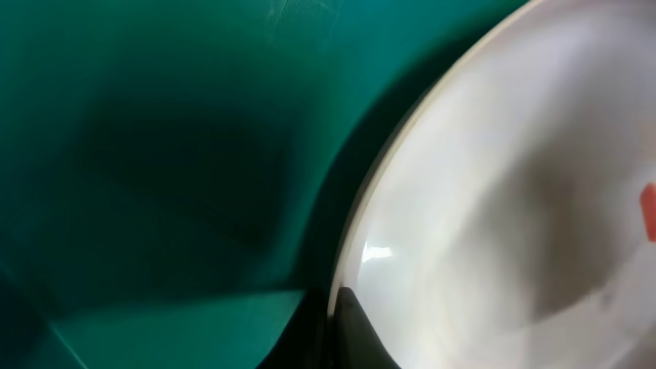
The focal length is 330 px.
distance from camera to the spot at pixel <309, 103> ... 9.1 centimeters.
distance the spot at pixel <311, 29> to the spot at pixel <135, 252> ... 7.6 centimeters.
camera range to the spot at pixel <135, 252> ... 9.0 centimeters.
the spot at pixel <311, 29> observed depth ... 8.5 centimeters.
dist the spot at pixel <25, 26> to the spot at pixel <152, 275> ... 6.5 centimeters.
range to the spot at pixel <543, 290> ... 13.4 centimeters.
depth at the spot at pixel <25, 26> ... 7.1 centimeters.
